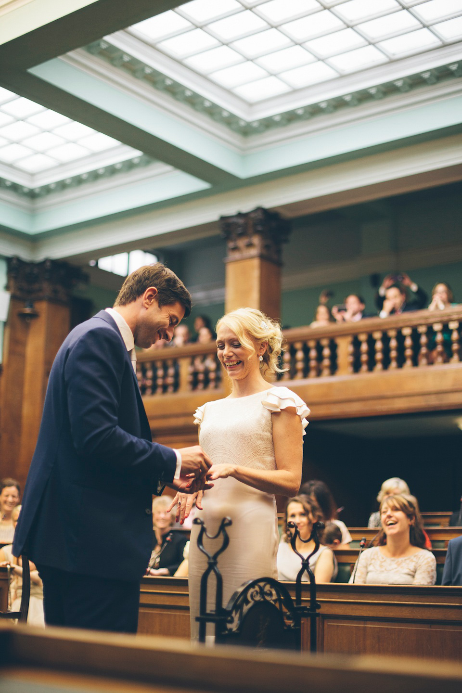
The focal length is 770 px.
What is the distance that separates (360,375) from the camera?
8945 millimetres

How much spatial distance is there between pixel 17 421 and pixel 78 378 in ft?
32.4

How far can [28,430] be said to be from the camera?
11.4 meters

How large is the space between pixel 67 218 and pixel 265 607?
9780mm

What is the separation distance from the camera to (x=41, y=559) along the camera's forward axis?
2.05 m

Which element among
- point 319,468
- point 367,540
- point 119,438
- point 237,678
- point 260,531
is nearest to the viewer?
point 237,678

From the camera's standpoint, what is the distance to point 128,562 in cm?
208

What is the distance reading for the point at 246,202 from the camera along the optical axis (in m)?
10.1

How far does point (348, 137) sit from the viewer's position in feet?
29.3

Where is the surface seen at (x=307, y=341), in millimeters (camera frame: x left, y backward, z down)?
(-948, -9516, -63)

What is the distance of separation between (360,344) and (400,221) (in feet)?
12.4

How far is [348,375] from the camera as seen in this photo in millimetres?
9078

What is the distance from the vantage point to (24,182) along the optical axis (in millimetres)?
11258

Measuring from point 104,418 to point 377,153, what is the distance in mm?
7684

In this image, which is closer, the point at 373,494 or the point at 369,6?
the point at 369,6

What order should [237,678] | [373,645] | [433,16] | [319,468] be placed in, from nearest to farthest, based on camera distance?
[237,678] < [373,645] < [433,16] < [319,468]

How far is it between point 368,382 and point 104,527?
7.07 meters

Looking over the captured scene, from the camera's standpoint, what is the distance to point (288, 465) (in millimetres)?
2500

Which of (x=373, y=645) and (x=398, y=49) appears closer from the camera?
(x=373, y=645)

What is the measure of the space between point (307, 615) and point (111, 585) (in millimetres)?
855

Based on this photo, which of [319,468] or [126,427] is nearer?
[126,427]

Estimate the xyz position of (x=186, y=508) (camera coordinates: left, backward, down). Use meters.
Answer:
(0.15, -2.53, 0.54)

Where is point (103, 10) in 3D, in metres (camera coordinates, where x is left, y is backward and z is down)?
(1.01, -6.09, -2.67)
